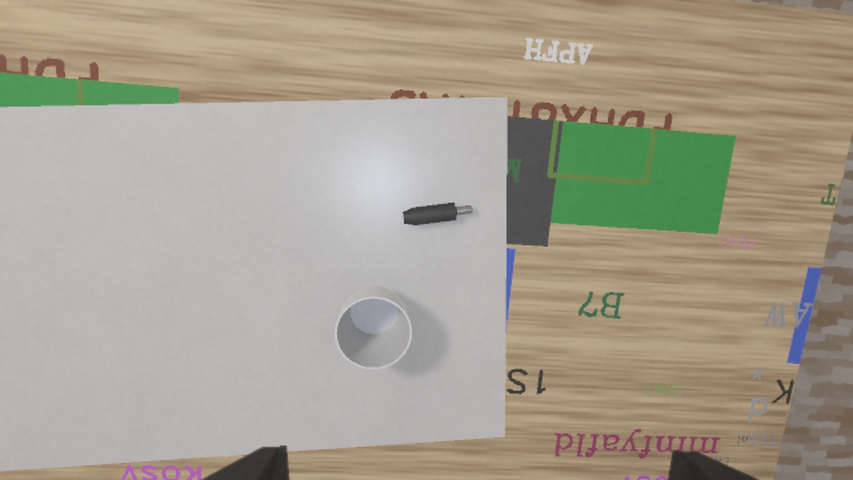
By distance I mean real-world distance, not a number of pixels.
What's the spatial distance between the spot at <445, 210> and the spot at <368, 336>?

9.9 cm

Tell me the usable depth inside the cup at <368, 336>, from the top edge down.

4.0 cm

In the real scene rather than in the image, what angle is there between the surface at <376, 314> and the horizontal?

0 degrees

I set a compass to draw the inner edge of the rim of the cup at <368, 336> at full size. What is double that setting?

4.3 cm

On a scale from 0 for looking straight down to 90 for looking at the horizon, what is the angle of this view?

12 degrees

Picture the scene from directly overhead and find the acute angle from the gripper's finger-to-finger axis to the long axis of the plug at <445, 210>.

7 degrees

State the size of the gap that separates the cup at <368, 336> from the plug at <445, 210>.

4.3 cm

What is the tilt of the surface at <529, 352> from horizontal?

0 degrees

